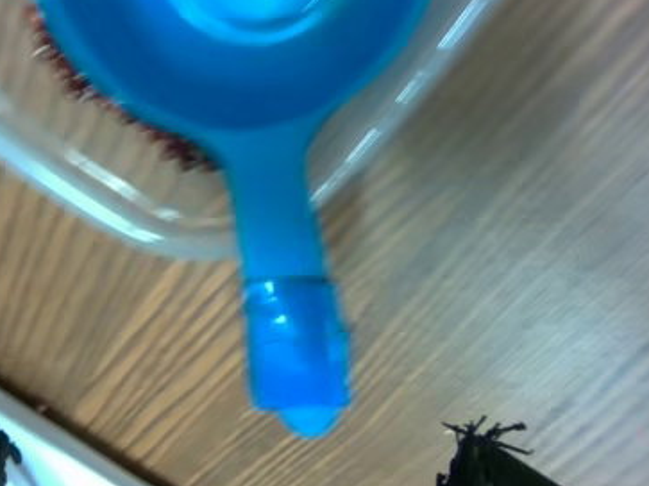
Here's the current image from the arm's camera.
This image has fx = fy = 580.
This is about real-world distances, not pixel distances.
the spot at pixel (104, 70)–the spot at pixel (245, 485) distance: 22 cm
the spot at pixel (124, 231)–the spot at pixel (345, 36) distance: 7 cm
the spot at pixel (303, 24)–the spot at pixel (501, 454) distance: 12 cm
camera depth of the spot at pixel (501, 454): 9 cm
sensor-to-spot at pixel (345, 36) distance: 14 cm
the spot at pixel (245, 485) minus the spot at pixel (104, 70) depth: 15 cm
the spot at pixel (303, 24) camera depth: 16 cm
camera-to-spot at pixel (467, 211) distance: 22 cm
